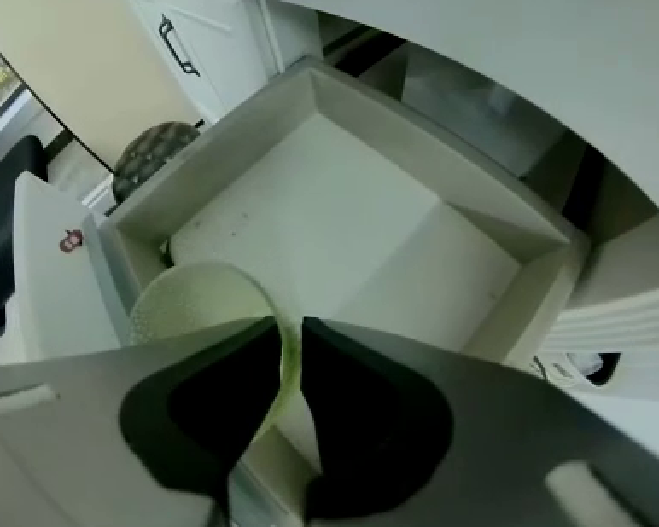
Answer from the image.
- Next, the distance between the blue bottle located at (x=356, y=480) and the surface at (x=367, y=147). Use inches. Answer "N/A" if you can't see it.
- N/A
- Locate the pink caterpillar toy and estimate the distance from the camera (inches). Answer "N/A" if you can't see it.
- N/A
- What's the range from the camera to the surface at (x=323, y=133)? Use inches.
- 8.4 inches
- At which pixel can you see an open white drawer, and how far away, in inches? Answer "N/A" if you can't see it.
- (x=337, y=205), 8.1 inches
